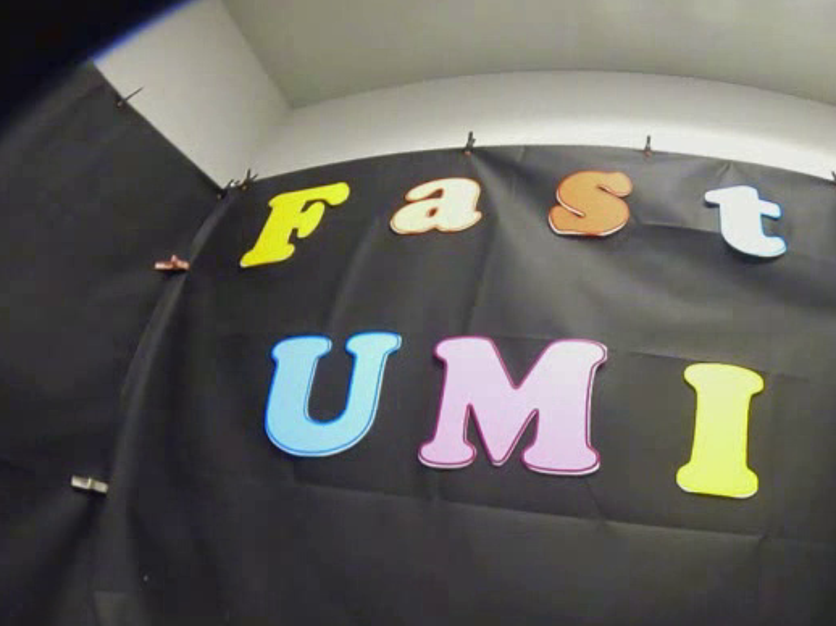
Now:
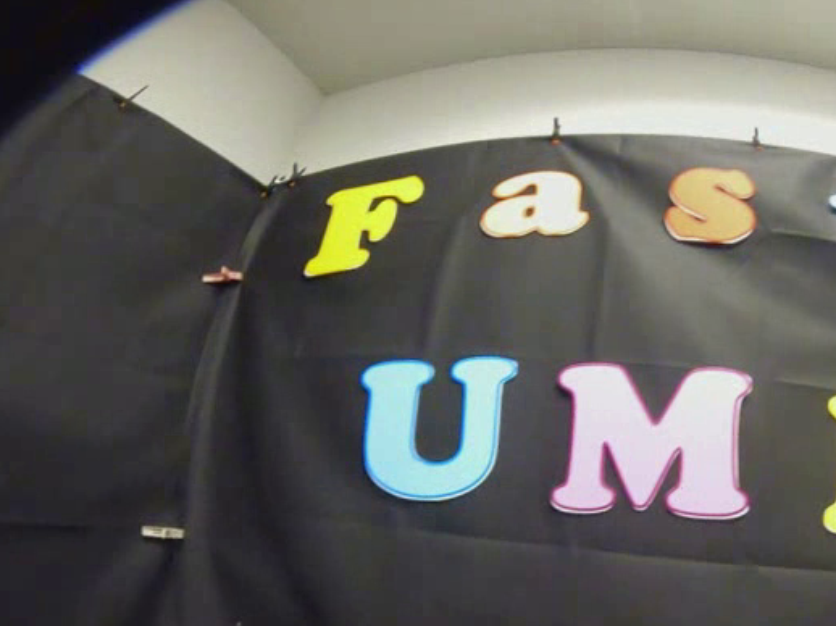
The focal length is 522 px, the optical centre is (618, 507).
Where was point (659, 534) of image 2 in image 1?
[515, 489]
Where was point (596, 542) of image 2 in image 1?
[457, 495]
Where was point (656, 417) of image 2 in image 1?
[516, 382]
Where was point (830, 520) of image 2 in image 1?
[683, 479]
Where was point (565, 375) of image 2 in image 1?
[441, 346]
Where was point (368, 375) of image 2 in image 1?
[278, 348]
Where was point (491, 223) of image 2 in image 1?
[399, 222]
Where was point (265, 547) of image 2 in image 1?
[178, 503]
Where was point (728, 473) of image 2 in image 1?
[580, 432]
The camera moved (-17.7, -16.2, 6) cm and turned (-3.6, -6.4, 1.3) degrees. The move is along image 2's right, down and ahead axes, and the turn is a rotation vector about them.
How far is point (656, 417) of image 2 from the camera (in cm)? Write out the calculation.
Same point in image 1: (516, 382)
Lens distortion: too large to triangulate
Estimated depth: about 99.0 cm
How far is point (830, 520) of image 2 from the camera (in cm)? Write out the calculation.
Same point in image 1: (683, 479)
Lens distortion: too large to triangulate
Estimated depth: about 97.5 cm
